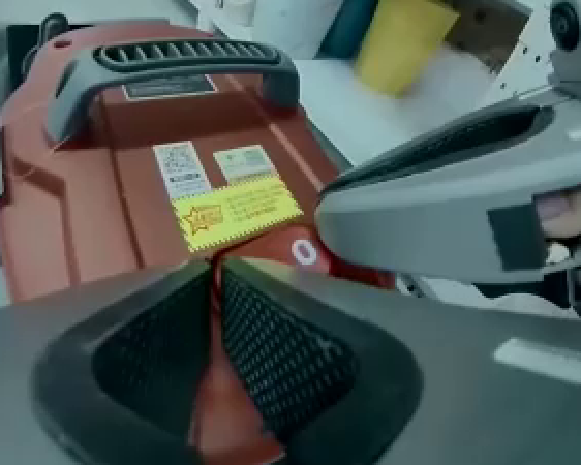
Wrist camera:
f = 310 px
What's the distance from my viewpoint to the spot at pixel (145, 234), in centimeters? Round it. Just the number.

12

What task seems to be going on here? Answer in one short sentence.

A gripper seems to be operating the red switch on a machine.

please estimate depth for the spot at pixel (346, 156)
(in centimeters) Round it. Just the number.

68

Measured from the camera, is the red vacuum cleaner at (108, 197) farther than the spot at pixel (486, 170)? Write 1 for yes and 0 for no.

1

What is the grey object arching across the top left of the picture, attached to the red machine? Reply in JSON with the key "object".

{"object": "carrying handle"}

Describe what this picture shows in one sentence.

Grey gripper fingers with black textured pads are close to a red machine that has a grey handle, a yellow label and a red switch marked with a white 0, with a cluttered white surface behind it.

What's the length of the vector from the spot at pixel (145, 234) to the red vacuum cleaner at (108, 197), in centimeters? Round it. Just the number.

2

